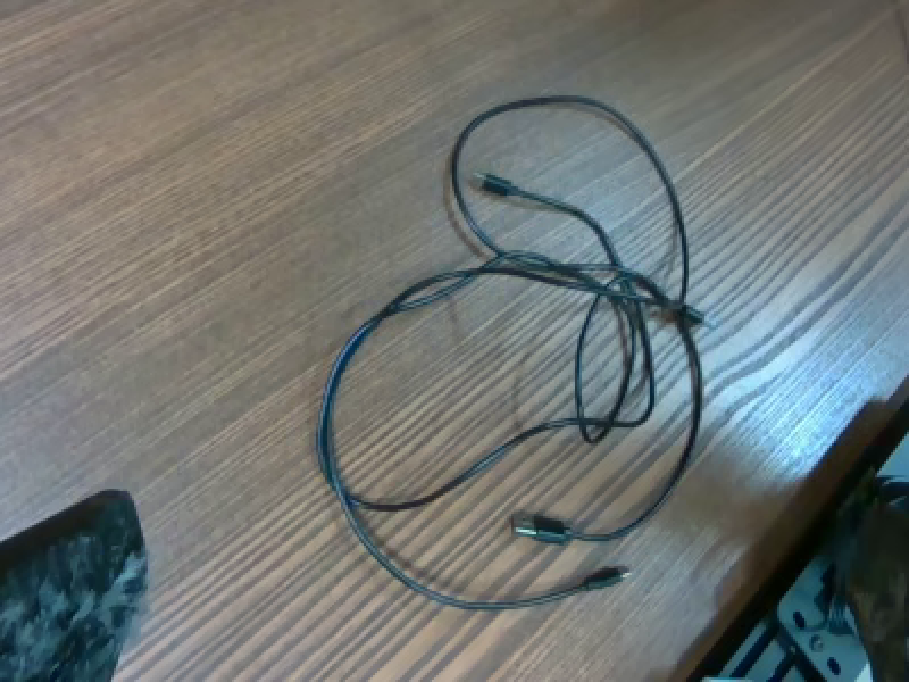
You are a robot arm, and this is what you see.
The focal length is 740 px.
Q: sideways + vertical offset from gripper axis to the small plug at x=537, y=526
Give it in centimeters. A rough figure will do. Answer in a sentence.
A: Move the gripper 2 cm right and 23 cm down.
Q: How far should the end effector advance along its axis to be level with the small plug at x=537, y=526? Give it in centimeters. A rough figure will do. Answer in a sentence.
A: It's 23 cm.
